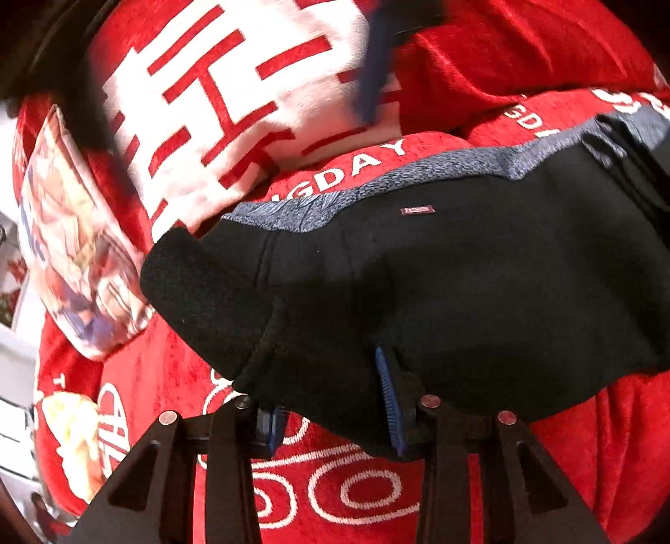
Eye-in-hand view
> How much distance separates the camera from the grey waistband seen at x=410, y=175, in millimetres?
I'd say 162 mm.
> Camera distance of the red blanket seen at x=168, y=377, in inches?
It's roughly 8.0 in from the lens.
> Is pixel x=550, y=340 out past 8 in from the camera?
nope
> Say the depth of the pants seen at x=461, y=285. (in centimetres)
Somewhere near 12.5 cm.
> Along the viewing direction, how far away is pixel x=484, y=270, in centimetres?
I'd say 12.4 cm.
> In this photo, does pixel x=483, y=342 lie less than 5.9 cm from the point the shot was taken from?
nope
